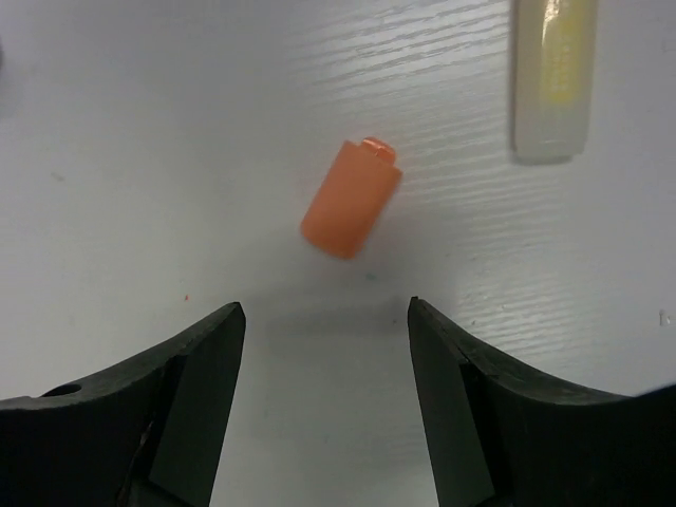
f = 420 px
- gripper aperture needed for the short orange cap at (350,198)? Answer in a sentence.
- The true width of the short orange cap at (350,198) is 2.4 cm.
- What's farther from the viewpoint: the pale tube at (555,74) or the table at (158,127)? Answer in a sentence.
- Between the pale tube at (555,74) and the table at (158,127), the more distant from the lens is the table.
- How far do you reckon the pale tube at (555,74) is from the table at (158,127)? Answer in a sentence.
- The distance of the pale tube at (555,74) from the table at (158,127) is about 14.9 cm.
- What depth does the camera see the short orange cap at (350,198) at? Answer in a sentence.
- The short orange cap at (350,198) sits 15.5 cm from the camera.
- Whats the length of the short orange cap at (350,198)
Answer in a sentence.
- End to end, the short orange cap at (350,198) spans about 4.8 cm.
